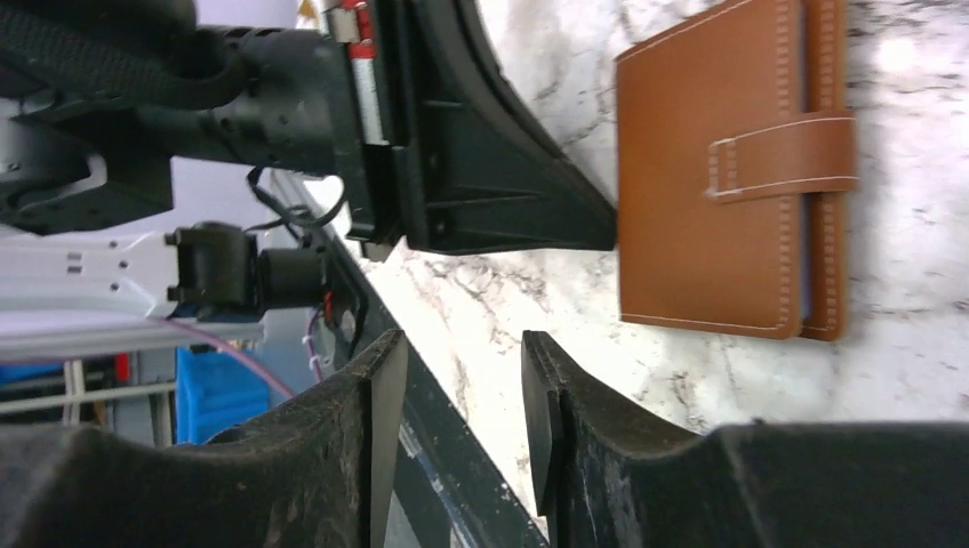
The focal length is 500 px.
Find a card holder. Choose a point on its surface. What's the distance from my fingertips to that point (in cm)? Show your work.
Where the fingertips would meet: at (465, 338), depth ≈ 14.9 cm
Card holder: at (738, 179), depth ≈ 15.0 cm
Forward = object depth - fingertip depth = 15.0 - 14.9 = 0.1 cm
Right of the fingertips ≈ 8.3 cm
Down from the fingertips ≈ -4.8 cm
Straight-line distance = √(forward² + right² + down²) = √(0.1² + 8.3² + (-4.8)²) = 9.6 cm
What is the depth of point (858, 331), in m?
0.142
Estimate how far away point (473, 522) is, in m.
0.316
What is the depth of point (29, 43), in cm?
13.9
